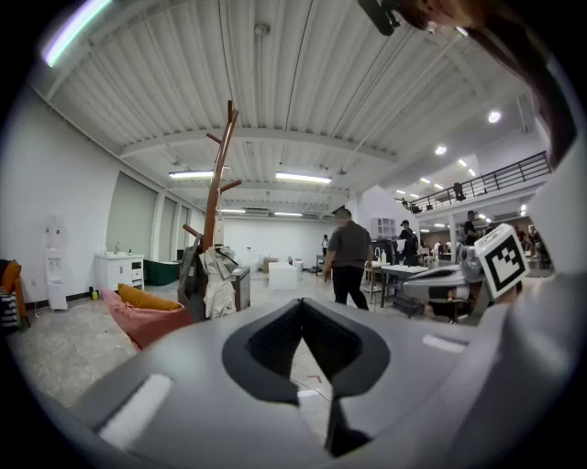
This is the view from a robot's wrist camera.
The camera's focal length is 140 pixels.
Depth to the stand seen at (217, 182), please. Report lengths in m. No need to be exact. Format: JSON
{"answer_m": 0.4}
Work out how far point (376, 201) is from the camera's viewpoint. Report lengths in m. No need to be exact. Format: JSON
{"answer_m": 4.3}
Measure the stand seen at (217, 182) to point (240, 136), straight line. Report lengths in m. No need to be exact. Format: JSON
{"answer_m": 1.8}
